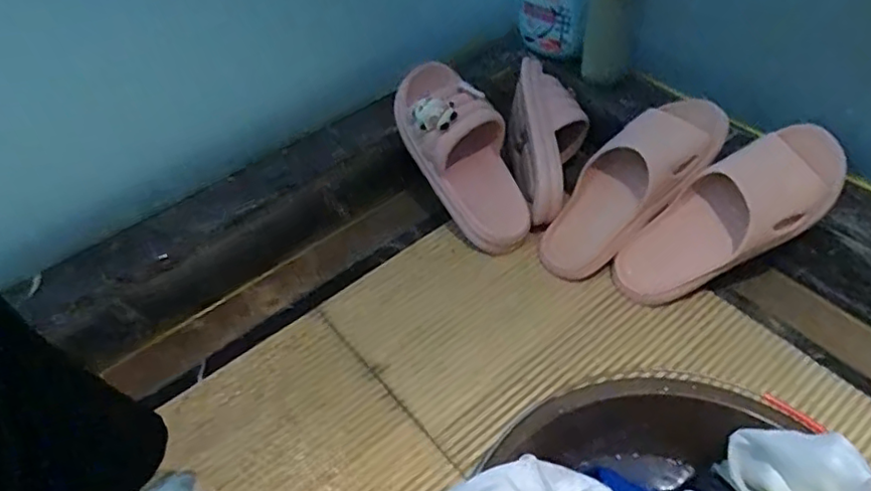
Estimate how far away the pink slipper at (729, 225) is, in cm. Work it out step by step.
Edges: (614, 282), (842, 149)
Actual span across the line of sight ~ 28.0 cm
Span in the image = sqrt((842 - 614)**2 + (282 - 149)**2) = 264 px
Focal length ~ 620 px
Depth = focal length * actual span / span in the image = 620 * 28.0 / 264 = 65.8 cm
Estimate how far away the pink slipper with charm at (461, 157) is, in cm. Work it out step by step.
Edges: (413, 69), (521, 241)
Actual span across the line of sight ~ 24.4 cm
Span in the image = sqrt((521 - 413)**2 + (241 - 69)**2) = 203 px
Depth = focal length * actual span / span in the image = 620 * 24.4 / 203 = 74.5 cm
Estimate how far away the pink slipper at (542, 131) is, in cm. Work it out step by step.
Edges: (562, 84), (532, 225)
Actual span across the line of sight ~ 18.6 cm
Span in the image = sqrt((562 - 532)**2 + (225 - 84)**2) = 144 px
Depth = focal length * actual span / span in the image = 620 * 18.6 / 144 = 80.1 cm
